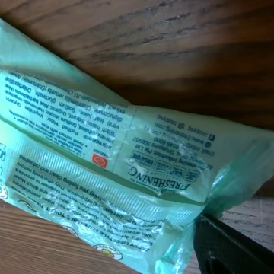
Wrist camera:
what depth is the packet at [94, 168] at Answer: 8.5 centimeters
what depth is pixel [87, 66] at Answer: 9.4 centimeters
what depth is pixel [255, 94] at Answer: 8.6 centimeters
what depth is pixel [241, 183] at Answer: 8.7 centimeters
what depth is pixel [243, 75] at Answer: 8.4 centimeters
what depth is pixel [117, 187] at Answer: 8.5 centimeters
